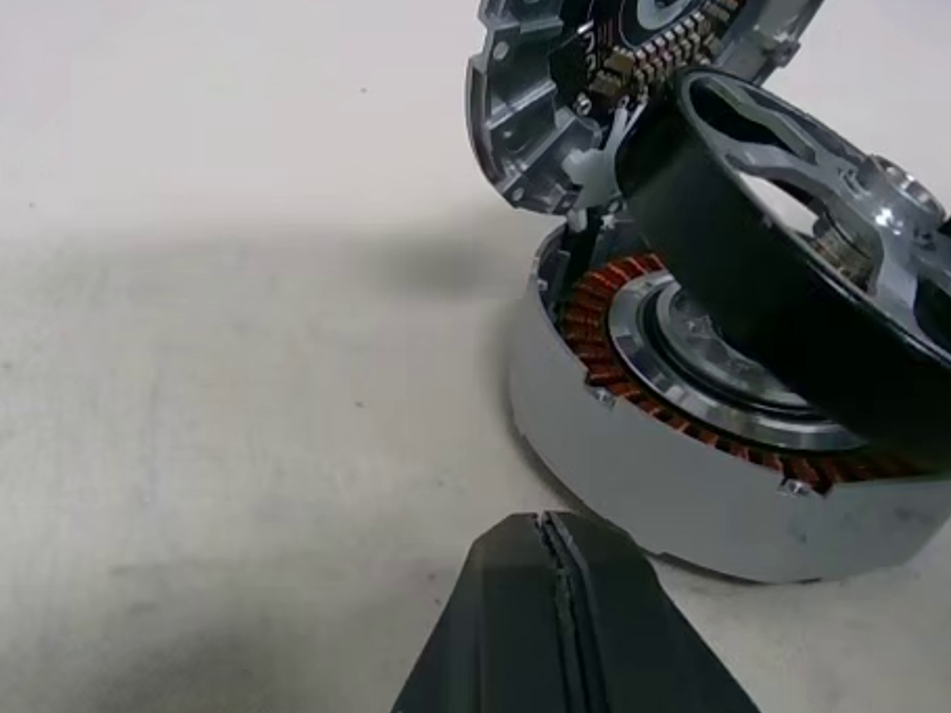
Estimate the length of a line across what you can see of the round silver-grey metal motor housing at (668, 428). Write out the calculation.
Actual size: about 8.0 cm
Endpoints: (514, 338), (896, 563)
Apparent size = sqrt((896 - 514)^2 + (563 - 338)^2) = 443 px
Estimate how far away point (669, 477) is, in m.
0.13
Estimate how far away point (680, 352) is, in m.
0.15
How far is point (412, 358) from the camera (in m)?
0.18
